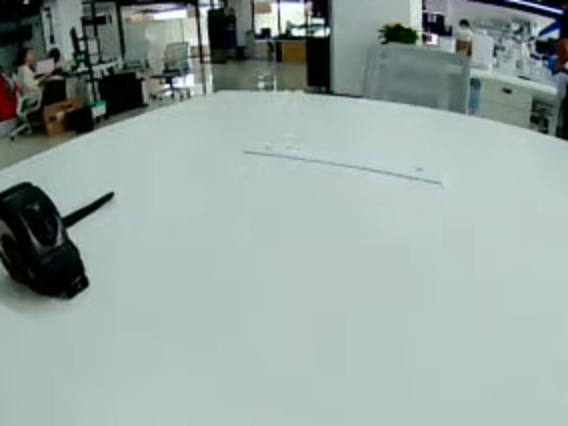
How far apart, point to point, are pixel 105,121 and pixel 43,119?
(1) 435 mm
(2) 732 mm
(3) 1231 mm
(2) 732 mm
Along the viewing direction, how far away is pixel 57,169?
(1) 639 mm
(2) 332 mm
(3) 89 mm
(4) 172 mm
(1) 639 mm
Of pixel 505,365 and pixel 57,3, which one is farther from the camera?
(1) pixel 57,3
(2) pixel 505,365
(1) pixel 57,3
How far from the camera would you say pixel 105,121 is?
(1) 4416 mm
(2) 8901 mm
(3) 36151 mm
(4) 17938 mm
(1) 4416 mm
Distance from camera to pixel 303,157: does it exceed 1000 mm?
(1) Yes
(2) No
(2) No
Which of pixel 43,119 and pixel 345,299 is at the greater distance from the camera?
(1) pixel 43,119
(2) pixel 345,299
(1) pixel 43,119
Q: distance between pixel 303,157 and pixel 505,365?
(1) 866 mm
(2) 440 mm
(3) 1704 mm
(2) 440 mm
